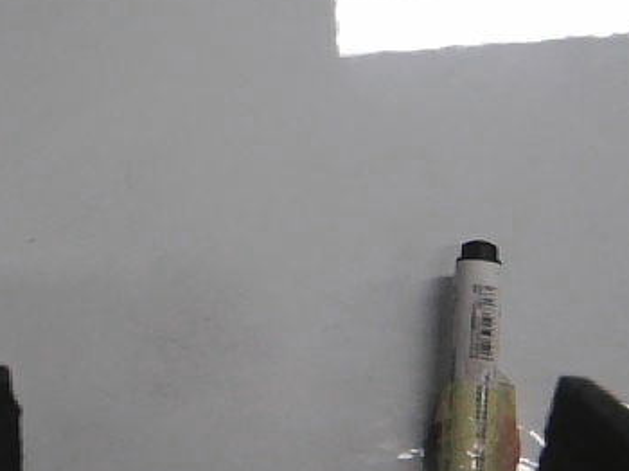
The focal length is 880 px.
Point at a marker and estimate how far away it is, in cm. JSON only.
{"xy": [480, 446], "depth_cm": 29.1}
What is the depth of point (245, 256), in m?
0.332
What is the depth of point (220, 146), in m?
0.342
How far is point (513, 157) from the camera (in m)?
0.342
